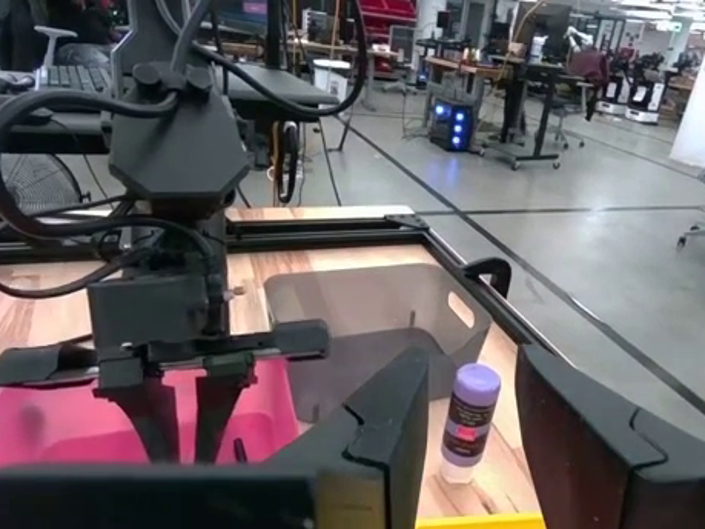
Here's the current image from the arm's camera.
1. From this photo, how wide is the purple bottle?
32mm
2. The purple bottle is how far from the camera?
358mm
